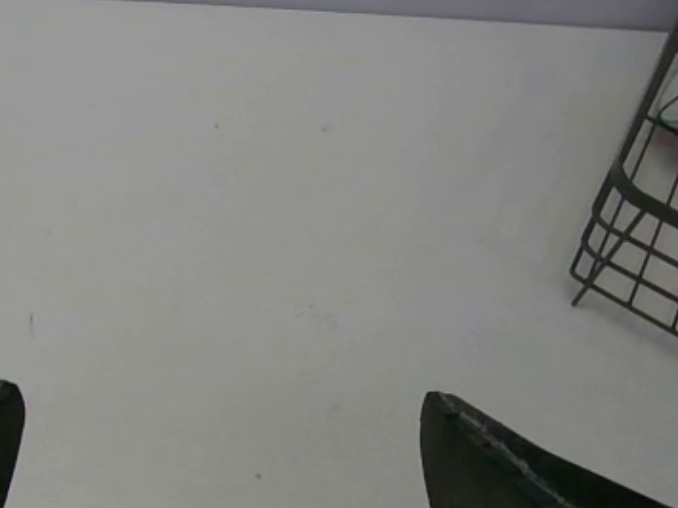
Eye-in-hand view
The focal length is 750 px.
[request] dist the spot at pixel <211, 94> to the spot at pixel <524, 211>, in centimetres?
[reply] 24.5 cm
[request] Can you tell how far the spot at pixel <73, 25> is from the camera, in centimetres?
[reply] 59.0 cm
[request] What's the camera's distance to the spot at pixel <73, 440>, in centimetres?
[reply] 38.2 cm
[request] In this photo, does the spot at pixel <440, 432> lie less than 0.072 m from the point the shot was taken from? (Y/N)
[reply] N
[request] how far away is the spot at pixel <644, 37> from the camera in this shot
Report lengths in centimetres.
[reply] 73.5 cm
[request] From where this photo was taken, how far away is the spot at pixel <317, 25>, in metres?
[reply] 0.649 m
